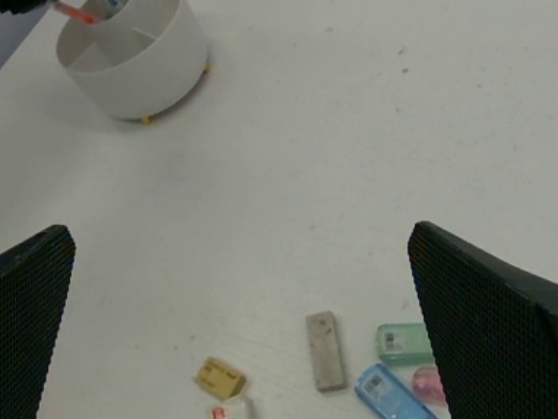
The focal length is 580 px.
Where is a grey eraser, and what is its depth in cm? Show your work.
Pixel: (323, 349)
Edges: (318, 312), (332, 390)
Span in pixels = √((332 − 318)² + (390 − 312)²) = 79 px
Real span ≈ 5.5 cm
Distance from the camera = focal length × real span / span in pixels = 580 × 5.5 / 79 = 40.4 cm
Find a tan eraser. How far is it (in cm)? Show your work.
Pixel: (219, 377)
Edges: (200, 368), (240, 392)
Span in pixels = √((240 − 200)² + (392 − 368)²) = 47 px
Real span ≈ 3.5 cm
Distance from the camera = focal length × real span / span in pixels = 580 × 3.5 / 47 = 43.2 cm
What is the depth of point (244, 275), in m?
0.480
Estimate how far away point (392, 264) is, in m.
0.440
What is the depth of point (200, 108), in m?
0.617
